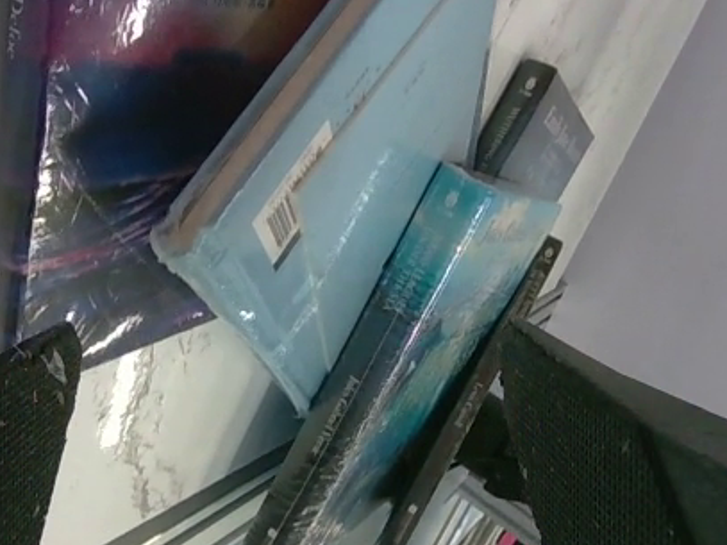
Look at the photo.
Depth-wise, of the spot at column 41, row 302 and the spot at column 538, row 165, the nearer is the spot at column 41, row 302.
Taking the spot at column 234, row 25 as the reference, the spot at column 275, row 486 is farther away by 15.7 cm.
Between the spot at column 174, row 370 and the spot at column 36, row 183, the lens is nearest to the spot at column 36, row 183.
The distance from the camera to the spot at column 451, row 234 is 28.6 cm.
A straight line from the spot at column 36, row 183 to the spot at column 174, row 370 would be 12.8 cm long.
